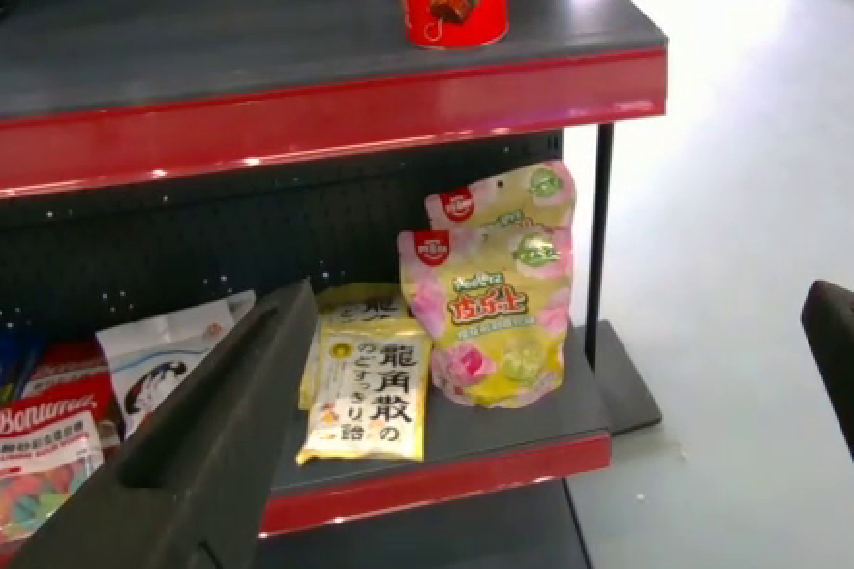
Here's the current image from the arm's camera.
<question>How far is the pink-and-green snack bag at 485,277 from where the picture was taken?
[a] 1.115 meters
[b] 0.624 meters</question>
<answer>[b] 0.624 meters</answer>
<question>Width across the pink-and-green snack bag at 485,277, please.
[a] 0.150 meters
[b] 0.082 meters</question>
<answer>[a] 0.150 meters</answer>
